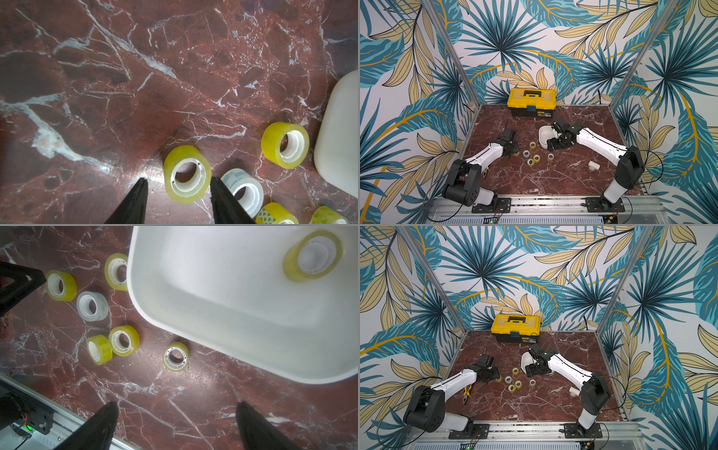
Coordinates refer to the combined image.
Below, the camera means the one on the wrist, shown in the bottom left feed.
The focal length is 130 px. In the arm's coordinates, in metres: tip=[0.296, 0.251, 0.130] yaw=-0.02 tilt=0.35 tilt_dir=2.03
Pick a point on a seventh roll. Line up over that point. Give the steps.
Seventh roll: pixel (312, 254)
Where the gripper would land: (187, 360)
Gap right in the picture ≈ 0.146 m
Gap up in the picture ≈ 0.131 m
Picture right, in the arm's axes = (cos(yaw), sin(yaw)) = (cos(-0.02), sin(-0.02)) = (1.000, -0.020)
Picture up, in the arm's axes = (-sin(yaw), cos(yaw)) = (0.020, 1.000)
Move = gap right × picture right + gap up × picture up = 0.146 × (1.000, -0.020) + 0.131 × (0.020, 1.000) = (0.149, 0.128) m
New position = tip + move = (0.296, 0.251) + (0.149, 0.128) = (0.445, 0.379) m
Length of the move = √(0.149² + 0.128²) = 0.196 m
Lined up already (within 0.02 m)? 0.196 ≥ 0.02, so no
